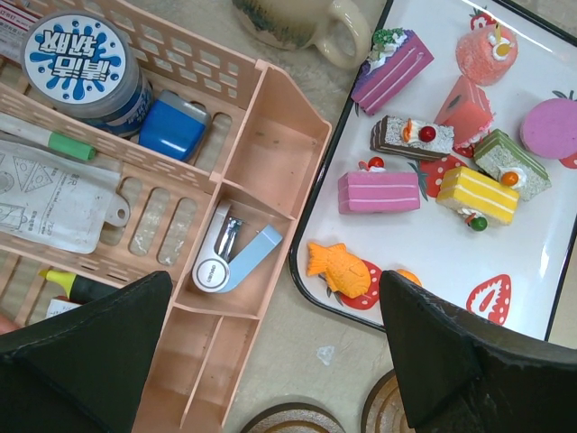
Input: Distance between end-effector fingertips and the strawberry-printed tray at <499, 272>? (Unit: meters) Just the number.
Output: 0.291
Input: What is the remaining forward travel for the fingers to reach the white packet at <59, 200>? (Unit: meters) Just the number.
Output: 0.099
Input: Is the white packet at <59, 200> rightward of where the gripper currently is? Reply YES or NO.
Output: NO
